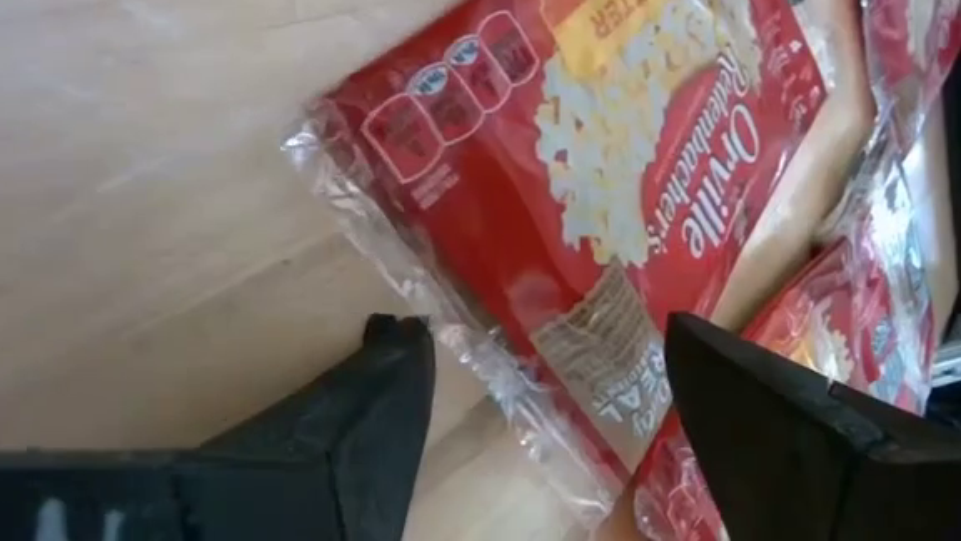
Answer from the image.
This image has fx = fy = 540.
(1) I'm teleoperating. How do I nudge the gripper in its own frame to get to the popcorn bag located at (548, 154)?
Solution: left by 1 millimeter, up by 37 millimeters and forward by 5 millimeters
